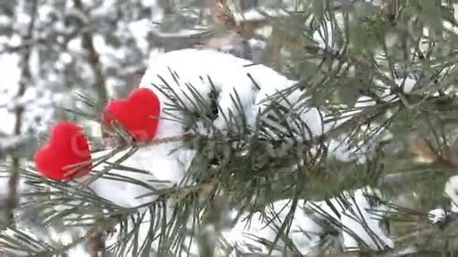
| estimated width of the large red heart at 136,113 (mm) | 38 |
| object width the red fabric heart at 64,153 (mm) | 40 |
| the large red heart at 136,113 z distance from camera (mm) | 661 |
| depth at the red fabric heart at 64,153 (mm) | 659 |
